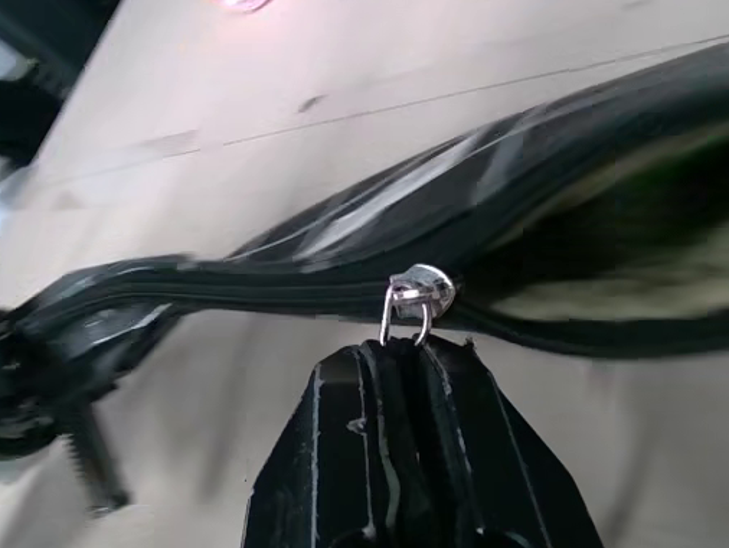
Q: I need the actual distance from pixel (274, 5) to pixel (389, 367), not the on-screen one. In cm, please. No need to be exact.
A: About 38 cm
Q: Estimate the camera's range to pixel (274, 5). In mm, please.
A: About 402 mm
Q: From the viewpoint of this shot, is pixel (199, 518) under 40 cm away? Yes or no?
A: Yes
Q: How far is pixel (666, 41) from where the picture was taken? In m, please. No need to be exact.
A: About 0.20 m
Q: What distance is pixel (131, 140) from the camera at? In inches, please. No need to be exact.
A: About 18 in
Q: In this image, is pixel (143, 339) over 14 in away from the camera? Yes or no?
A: No
